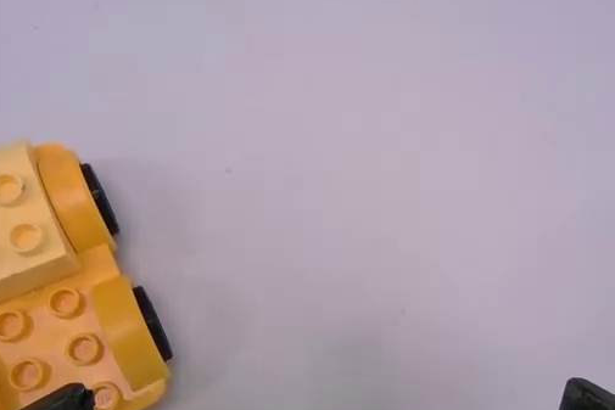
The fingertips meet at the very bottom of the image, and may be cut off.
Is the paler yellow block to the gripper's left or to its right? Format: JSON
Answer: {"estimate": "left"}
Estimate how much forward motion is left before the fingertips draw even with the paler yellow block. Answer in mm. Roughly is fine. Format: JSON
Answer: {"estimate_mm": 50}
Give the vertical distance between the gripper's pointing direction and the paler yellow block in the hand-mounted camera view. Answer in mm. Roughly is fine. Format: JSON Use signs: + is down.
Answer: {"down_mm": -18}
